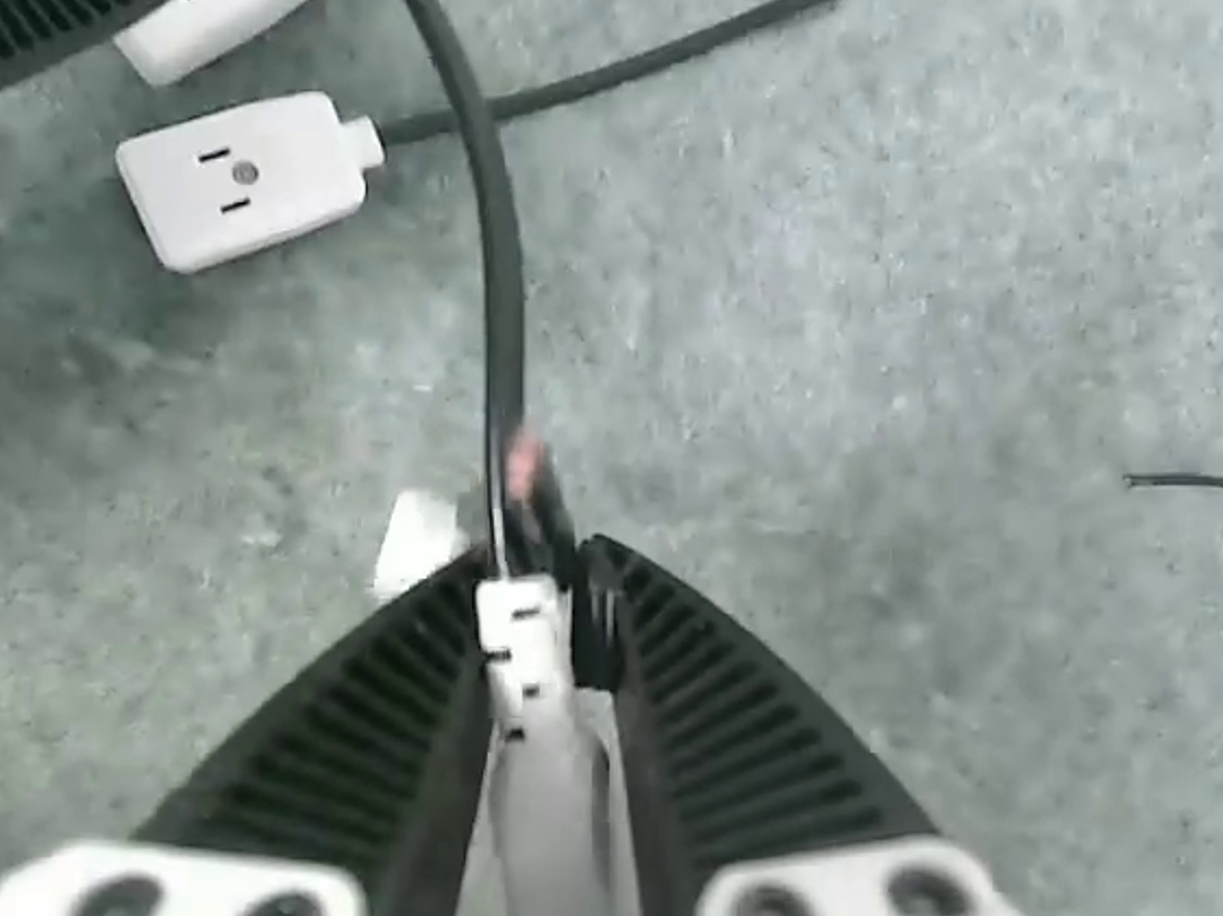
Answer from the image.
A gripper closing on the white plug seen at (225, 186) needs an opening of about 3.2 cm.
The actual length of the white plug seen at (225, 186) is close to 5.5 cm.
